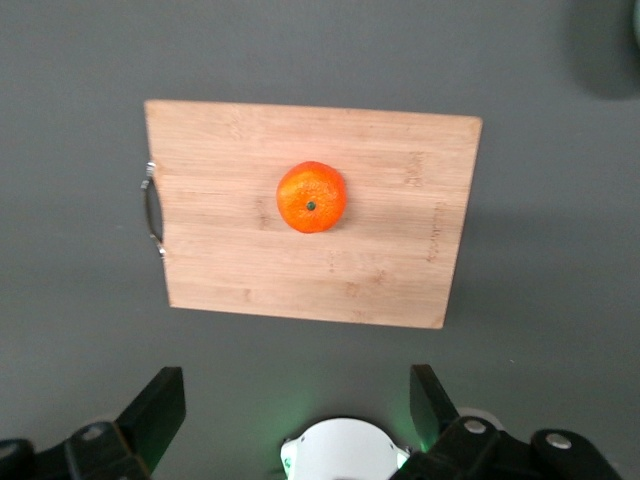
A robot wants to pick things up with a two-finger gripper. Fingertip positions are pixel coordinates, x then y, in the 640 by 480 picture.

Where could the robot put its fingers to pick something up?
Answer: [[270, 178], [353, 211]]

